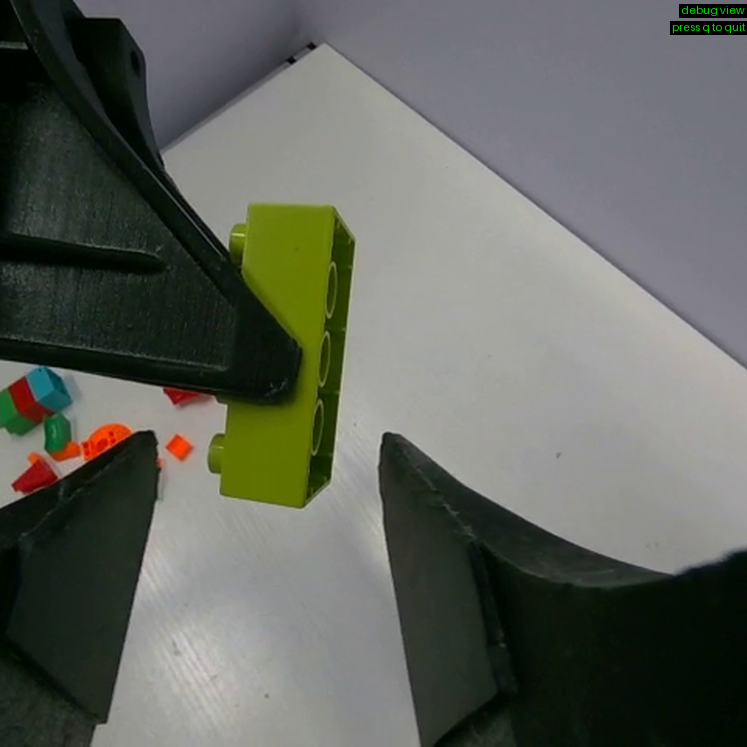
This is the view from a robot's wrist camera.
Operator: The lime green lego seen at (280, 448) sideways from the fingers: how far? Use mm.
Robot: right 4 mm
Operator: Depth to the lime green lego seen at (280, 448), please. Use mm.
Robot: 129 mm
